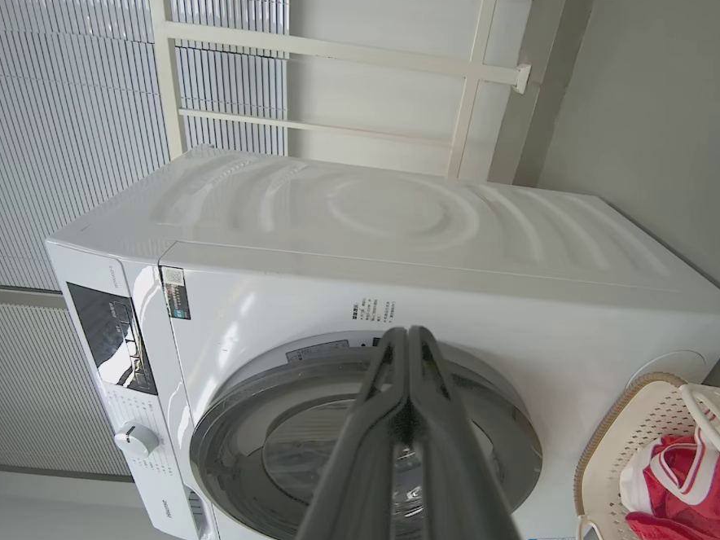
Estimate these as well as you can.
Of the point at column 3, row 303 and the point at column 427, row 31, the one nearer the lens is the point at column 427, row 31.
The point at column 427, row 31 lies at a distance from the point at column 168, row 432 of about 1.21 metres.
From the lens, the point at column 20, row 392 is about 1.89 metres away.
